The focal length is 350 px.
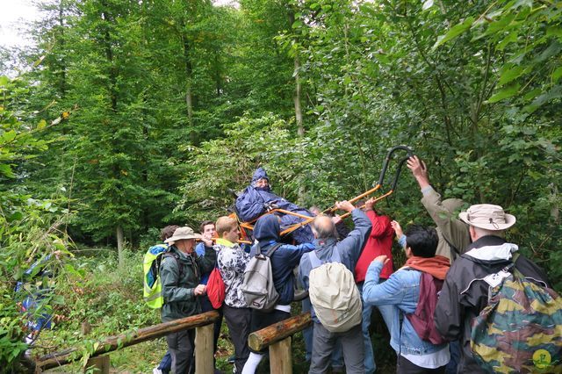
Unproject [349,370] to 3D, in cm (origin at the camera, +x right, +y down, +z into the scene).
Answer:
(68, 184, 347)

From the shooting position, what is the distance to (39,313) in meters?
2.29

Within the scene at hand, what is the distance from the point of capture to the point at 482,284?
230cm

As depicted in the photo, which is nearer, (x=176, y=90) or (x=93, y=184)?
(x=93, y=184)

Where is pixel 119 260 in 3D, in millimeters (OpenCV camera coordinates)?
(-4608, 2097, 9898)

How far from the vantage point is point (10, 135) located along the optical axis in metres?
2.13

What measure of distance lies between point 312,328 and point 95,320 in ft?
14.0

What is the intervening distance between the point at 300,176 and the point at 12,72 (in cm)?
360

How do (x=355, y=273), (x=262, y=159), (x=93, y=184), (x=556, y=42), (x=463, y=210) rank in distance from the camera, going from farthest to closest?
1. (x=93, y=184)
2. (x=262, y=159)
3. (x=355, y=273)
4. (x=463, y=210)
5. (x=556, y=42)

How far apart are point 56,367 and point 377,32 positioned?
4.44 m

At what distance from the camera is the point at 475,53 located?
135 inches

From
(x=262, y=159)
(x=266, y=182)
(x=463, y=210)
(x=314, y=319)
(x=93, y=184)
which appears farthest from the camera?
(x=93, y=184)

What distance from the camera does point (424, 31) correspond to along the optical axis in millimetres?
3336

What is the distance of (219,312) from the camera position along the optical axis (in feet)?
14.6

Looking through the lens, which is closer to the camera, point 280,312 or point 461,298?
point 461,298

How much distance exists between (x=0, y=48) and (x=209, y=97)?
1453 centimetres

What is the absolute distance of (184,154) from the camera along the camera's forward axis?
15258 mm

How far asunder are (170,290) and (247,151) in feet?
16.9

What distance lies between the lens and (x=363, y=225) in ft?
11.9

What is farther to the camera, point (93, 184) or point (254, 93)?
point (254, 93)

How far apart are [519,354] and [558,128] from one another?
7.14 ft

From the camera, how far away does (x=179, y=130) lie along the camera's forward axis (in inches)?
592

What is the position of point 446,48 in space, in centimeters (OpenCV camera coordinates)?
(167, -139, 348)
